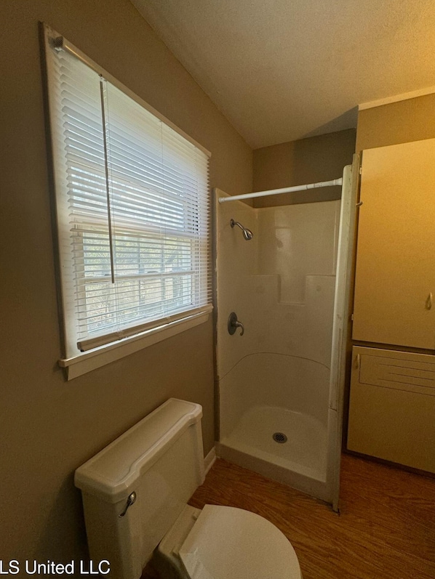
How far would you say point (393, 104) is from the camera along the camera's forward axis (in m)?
1.70

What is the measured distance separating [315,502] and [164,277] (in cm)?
165

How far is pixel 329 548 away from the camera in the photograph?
1.30m

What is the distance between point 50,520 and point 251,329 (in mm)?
1769

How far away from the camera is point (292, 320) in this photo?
2267 millimetres

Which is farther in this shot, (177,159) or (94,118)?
(177,159)

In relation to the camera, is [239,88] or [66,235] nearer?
[66,235]

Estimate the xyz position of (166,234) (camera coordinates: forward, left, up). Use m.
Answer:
(1.25, 0.26, 0.29)

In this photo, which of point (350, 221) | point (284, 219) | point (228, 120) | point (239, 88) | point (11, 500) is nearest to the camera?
point (11, 500)

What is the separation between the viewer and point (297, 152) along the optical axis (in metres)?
2.25

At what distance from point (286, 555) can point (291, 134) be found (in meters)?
2.66

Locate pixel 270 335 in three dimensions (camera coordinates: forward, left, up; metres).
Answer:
(2.37, -0.51, -0.44)

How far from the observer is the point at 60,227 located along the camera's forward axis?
770 millimetres

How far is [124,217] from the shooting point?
3.32 feet

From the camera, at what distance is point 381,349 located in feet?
5.83

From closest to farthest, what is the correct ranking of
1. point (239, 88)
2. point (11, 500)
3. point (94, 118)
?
point (11, 500), point (94, 118), point (239, 88)

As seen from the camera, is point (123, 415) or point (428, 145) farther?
point (428, 145)

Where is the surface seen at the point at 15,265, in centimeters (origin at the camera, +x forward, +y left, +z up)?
(68, 56, 7)

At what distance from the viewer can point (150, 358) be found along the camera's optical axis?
118 centimetres

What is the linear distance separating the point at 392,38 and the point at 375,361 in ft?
6.13

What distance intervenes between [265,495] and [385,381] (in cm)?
112

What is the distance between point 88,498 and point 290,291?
77.1 inches

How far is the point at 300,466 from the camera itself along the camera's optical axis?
164cm
